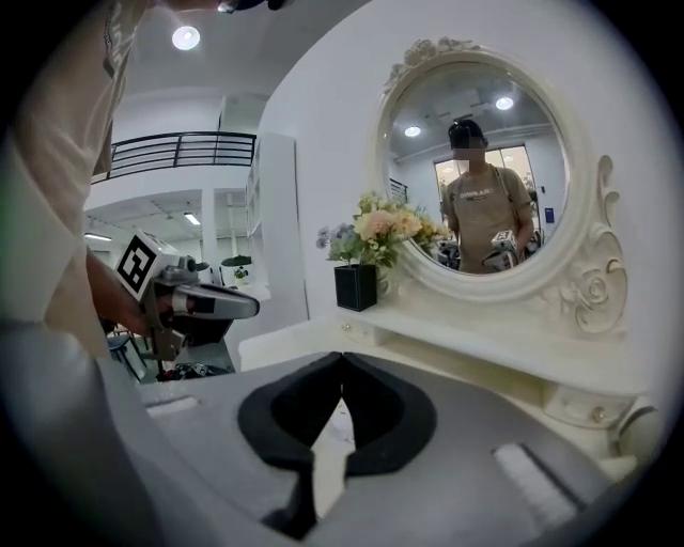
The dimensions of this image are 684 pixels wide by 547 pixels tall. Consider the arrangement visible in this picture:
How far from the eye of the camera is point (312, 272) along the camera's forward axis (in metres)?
1.03

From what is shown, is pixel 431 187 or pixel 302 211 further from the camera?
pixel 302 211

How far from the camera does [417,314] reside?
39.1 centimetres

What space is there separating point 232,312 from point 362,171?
53.1 centimetres

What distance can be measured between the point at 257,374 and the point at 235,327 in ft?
3.64

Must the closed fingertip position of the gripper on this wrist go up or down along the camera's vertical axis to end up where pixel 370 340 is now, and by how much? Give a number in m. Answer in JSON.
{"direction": "down", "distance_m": 0.131}

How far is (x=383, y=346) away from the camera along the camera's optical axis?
40.3 centimetres

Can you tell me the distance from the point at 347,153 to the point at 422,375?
0.74 meters

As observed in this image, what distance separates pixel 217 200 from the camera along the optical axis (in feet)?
8.31

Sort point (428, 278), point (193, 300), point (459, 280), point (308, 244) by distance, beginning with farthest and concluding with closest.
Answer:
point (308, 244) → point (428, 278) → point (459, 280) → point (193, 300)

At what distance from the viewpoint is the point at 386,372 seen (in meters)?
0.08

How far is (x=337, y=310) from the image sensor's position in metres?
0.49

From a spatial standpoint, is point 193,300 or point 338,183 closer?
point 193,300

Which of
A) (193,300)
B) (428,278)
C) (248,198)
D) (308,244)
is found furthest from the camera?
(248,198)

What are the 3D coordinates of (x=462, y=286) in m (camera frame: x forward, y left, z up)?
(0.300, -0.258, -0.034)

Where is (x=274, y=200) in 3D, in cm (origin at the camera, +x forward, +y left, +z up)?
(99.8, 46.6, 48.3)

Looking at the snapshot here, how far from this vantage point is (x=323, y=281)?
0.92 m

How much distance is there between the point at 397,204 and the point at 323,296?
0.71 m

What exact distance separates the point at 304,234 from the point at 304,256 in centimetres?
15.9

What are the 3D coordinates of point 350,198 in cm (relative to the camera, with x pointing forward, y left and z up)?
(61.4, -3.0, 29.4)

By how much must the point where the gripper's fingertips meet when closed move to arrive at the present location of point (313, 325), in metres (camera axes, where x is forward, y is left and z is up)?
(0.469, 0.100, -0.148)

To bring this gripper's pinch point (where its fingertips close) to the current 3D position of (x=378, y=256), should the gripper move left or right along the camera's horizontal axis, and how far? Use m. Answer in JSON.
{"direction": "right", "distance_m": 0.092}

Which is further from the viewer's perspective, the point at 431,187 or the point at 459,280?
the point at 431,187

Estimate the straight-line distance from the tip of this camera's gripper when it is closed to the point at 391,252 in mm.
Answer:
298

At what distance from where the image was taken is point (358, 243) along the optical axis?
1.336ft

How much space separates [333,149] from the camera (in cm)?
64.9

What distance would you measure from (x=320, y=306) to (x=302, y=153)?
1.04 metres
